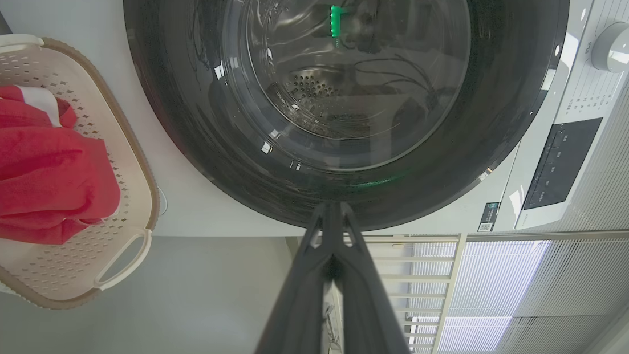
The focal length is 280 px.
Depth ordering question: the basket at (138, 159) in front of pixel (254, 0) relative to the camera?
no
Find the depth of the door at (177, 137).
38.1 cm
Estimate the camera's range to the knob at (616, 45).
28.2 cm
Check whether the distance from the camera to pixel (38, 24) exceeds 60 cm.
no
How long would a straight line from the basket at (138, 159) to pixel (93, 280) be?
17.8 cm
